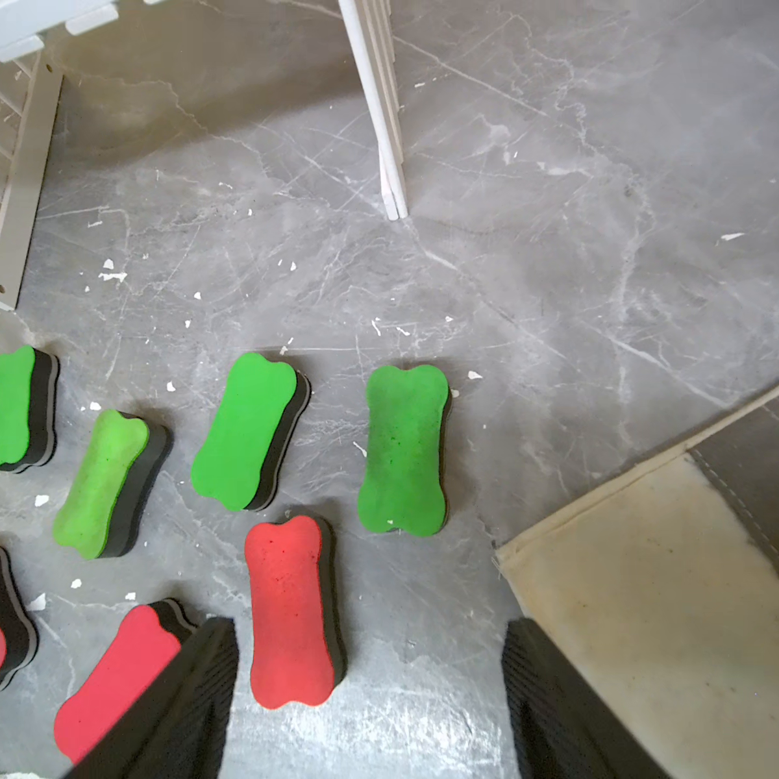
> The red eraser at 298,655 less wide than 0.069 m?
yes
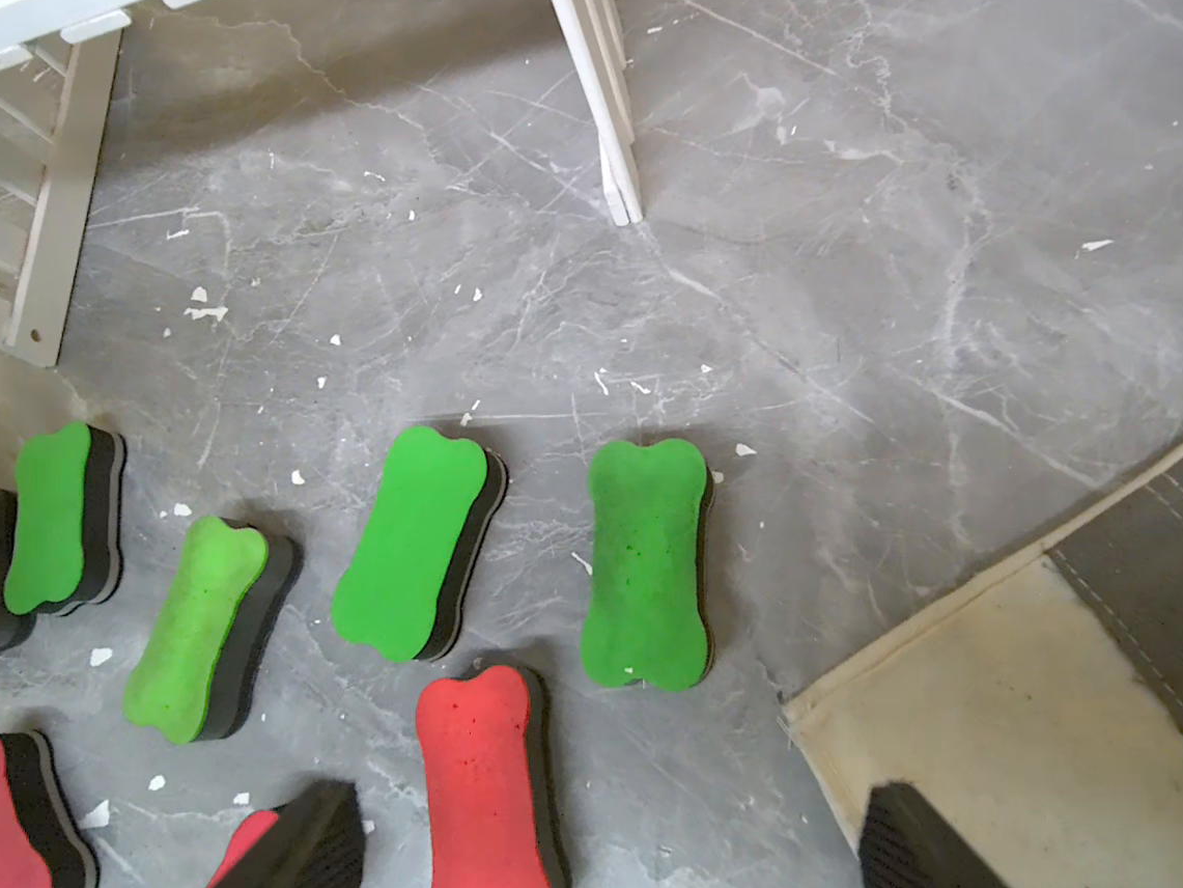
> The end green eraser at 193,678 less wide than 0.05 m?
yes
